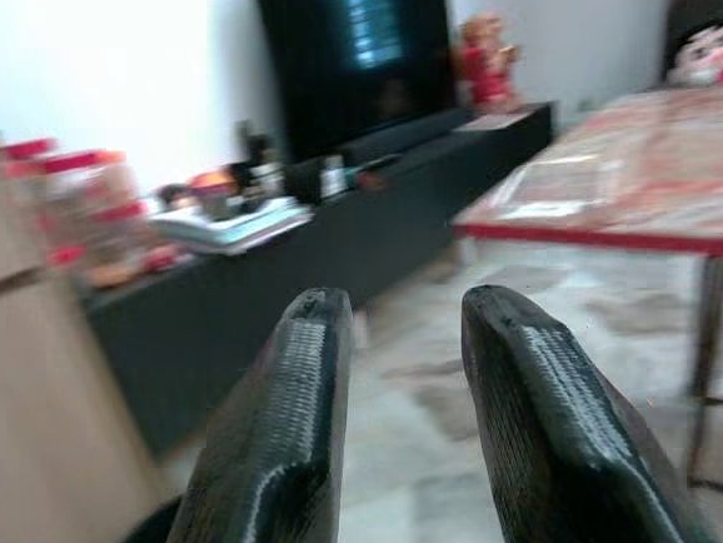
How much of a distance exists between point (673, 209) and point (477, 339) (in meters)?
0.489

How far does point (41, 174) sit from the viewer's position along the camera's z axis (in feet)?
3.006

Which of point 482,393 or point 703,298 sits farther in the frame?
point 703,298

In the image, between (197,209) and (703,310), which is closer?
(703,310)

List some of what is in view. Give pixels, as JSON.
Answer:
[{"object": "low black TV cabinet", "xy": [340, 232]}]

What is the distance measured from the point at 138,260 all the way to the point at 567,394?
3.573 ft

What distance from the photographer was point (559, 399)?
6.2cm

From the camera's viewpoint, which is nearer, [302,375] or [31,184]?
[302,375]

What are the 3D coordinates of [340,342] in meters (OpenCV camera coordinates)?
(-0.003, 0.011, 0.078)

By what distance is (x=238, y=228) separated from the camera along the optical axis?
1070 millimetres

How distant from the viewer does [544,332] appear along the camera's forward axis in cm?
7.3

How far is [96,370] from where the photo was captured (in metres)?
0.809

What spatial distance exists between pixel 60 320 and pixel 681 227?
80.6cm

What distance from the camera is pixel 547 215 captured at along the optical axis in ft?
1.639

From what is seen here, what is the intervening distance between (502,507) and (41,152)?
116.3 cm

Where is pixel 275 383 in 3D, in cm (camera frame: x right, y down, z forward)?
(-1.1, 1.4, 6.5)

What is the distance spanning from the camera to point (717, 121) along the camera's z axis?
767 mm

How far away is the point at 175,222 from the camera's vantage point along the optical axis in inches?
45.06
